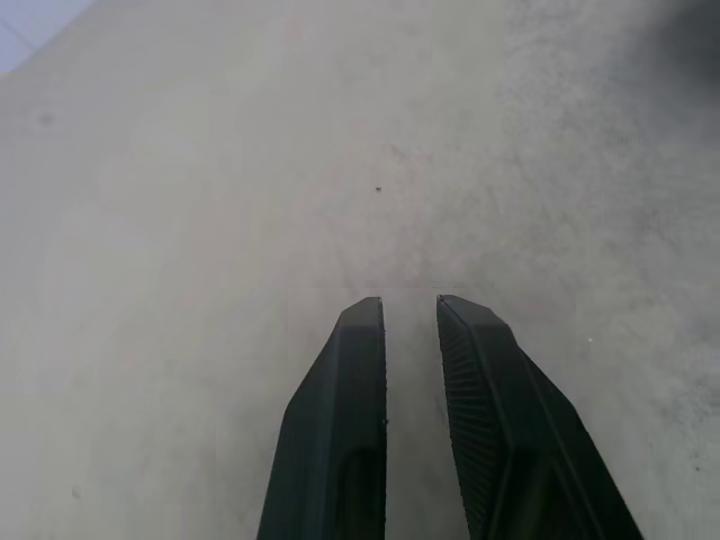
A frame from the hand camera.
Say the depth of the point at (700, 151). 112 millimeters
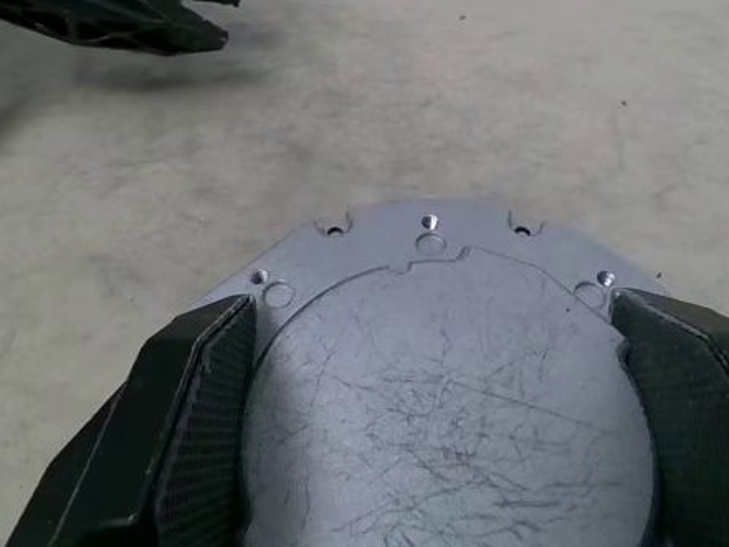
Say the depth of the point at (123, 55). 207 millimeters
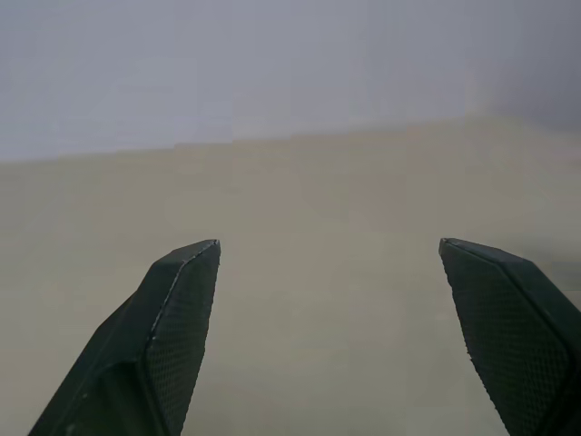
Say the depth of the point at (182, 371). 69 millimeters
